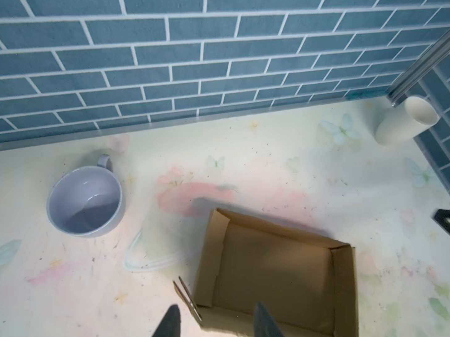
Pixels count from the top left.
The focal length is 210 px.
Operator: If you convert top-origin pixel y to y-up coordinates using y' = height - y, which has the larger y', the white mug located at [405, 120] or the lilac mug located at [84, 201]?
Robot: the white mug
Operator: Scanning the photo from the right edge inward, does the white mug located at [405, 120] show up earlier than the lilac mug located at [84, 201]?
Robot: yes
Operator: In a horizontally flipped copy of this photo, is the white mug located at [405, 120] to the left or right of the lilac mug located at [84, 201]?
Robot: left
